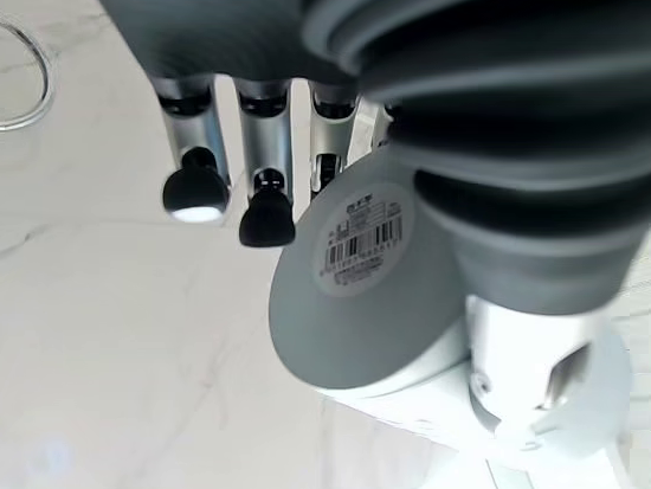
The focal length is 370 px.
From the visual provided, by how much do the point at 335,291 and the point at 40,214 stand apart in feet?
2.507

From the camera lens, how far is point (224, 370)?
0.775 m

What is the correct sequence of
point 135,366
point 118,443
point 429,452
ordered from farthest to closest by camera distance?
1. point 429,452
2. point 135,366
3. point 118,443

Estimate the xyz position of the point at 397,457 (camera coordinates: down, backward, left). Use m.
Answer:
(0.594, -0.991, -0.198)

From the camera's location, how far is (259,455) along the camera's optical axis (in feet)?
2.464

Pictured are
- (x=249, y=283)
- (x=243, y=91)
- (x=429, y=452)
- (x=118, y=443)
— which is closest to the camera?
(x=243, y=91)

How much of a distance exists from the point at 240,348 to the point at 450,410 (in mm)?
782

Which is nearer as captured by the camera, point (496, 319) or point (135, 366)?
point (496, 319)

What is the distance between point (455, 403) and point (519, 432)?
21 mm

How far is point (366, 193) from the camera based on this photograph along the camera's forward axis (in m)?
0.119

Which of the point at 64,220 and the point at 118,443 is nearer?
the point at 118,443

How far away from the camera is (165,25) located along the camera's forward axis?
7.8cm

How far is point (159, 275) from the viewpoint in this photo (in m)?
0.768

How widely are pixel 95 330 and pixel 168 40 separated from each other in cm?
71.1

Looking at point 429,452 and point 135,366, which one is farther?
point 429,452

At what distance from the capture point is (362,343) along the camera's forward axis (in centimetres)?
9.5

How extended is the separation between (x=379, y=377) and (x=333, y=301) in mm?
29

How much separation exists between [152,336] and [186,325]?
2.78 inches

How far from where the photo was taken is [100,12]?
938mm

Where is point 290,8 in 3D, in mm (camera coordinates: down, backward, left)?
(-42, -68, 6)

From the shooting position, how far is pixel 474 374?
8.8 cm

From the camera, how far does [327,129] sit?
137 millimetres

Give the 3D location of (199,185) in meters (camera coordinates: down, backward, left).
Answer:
(-0.017, -0.110, 0.037)
